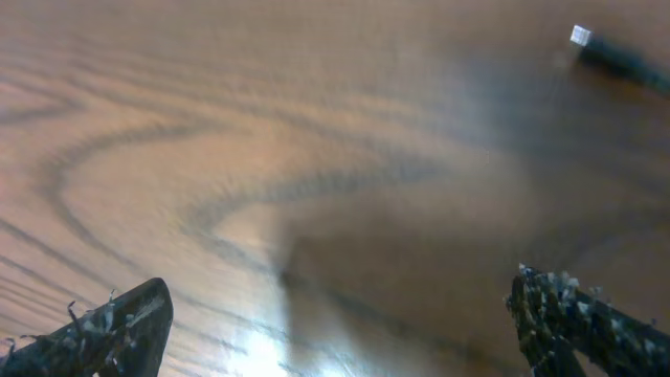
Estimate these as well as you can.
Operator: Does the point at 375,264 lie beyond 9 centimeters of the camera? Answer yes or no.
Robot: Yes
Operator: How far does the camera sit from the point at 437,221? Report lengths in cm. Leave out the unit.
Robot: 13.3
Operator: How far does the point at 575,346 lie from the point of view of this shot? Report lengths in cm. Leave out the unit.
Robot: 7.1
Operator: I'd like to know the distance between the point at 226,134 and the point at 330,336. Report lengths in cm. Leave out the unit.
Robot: 10.2
